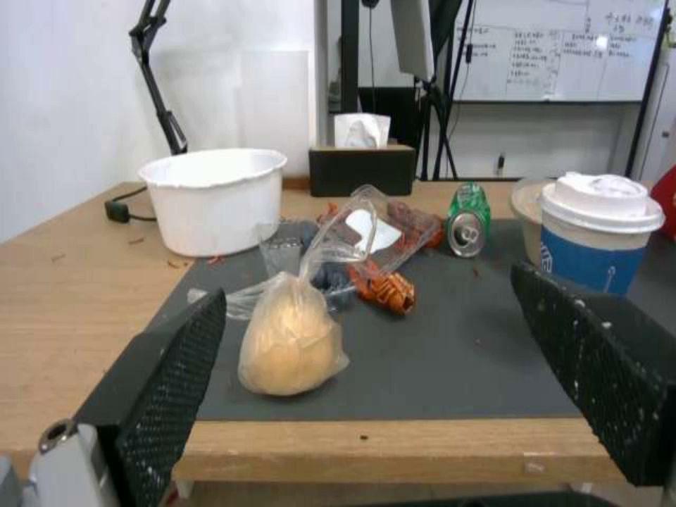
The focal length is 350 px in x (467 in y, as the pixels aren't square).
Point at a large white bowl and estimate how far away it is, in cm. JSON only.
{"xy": [212, 196], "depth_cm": 47.2}
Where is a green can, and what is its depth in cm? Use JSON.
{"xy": [468, 226], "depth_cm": 49.8}
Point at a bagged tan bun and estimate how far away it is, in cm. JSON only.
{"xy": [292, 346], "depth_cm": 27.4}
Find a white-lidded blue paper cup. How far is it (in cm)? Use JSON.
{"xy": [599, 219], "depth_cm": 26.7}
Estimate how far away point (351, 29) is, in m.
0.89
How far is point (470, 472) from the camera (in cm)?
25.1
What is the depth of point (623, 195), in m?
0.27
